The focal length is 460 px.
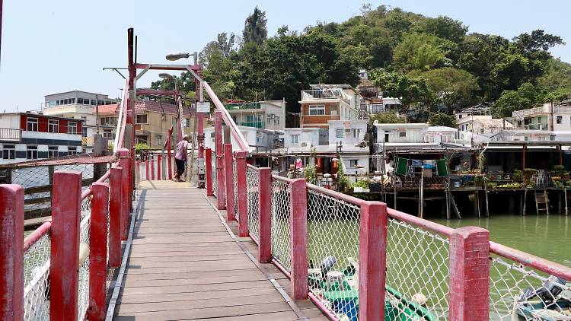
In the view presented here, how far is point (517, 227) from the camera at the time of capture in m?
22.4

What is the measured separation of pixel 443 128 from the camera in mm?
38938

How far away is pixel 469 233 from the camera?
6.68ft

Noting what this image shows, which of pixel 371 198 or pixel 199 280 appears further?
pixel 371 198

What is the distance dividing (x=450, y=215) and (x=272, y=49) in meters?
33.6

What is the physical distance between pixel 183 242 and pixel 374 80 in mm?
57279

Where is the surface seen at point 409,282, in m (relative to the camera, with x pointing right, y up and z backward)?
(3.03, -2.99, -11.18)

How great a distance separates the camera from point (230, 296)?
4133 mm

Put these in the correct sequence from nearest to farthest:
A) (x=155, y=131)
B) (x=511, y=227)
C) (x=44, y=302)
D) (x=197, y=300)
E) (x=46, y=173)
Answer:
(x=44, y=302) < (x=197, y=300) < (x=46, y=173) < (x=511, y=227) < (x=155, y=131)

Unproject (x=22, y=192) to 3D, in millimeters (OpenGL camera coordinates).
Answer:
(-1189, -146, -2064)

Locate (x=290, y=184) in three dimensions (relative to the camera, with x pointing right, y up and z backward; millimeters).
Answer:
(45, -219, -4176)

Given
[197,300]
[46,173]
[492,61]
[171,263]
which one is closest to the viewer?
[197,300]

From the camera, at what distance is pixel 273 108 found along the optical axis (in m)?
45.2

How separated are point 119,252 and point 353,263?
4.24m

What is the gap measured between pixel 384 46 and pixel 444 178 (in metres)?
57.7

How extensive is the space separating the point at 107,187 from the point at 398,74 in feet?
205

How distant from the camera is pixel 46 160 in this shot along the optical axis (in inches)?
510

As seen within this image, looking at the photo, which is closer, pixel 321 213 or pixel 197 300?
pixel 197 300

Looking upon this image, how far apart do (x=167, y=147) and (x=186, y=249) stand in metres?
14.6

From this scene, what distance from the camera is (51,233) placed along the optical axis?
2668 mm

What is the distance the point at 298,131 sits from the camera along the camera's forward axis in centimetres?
3788

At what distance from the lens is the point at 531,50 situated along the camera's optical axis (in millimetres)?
69188

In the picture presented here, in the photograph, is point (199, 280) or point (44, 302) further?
point (199, 280)
